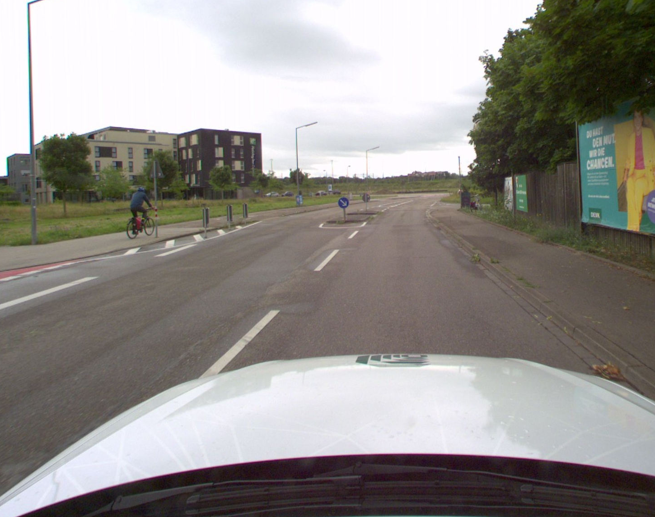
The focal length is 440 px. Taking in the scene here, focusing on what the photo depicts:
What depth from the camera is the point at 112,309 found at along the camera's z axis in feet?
22.2

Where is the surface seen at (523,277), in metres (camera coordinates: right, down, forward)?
(3.17, 0.30, 6.84)

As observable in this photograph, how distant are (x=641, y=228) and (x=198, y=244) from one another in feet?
42.4

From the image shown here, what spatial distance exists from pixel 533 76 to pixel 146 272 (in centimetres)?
838

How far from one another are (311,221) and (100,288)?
682 inches

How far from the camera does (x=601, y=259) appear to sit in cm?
764

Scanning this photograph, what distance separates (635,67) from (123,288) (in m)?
8.55

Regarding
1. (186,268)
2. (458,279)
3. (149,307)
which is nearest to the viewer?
(149,307)

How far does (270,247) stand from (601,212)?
350 inches

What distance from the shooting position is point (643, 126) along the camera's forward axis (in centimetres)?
694

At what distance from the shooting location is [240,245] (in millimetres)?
14236

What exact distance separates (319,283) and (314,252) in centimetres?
409

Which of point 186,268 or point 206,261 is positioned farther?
point 206,261

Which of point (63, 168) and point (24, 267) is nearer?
point (24, 267)

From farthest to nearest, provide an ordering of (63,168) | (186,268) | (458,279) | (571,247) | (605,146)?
1. (63,168)
2. (186,268)
3. (571,247)
4. (605,146)
5. (458,279)

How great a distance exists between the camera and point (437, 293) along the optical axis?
662 cm

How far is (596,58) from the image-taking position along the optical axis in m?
4.85

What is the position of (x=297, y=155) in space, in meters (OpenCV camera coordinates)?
(-3.01, -10.82, 46.12)

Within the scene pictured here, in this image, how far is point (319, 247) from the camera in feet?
41.4

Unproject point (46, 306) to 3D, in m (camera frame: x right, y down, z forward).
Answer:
(-4.03, 0.61, 7.20)

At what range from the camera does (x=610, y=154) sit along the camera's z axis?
825cm

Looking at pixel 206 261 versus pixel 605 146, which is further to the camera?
pixel 206 261

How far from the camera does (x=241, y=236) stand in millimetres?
17827
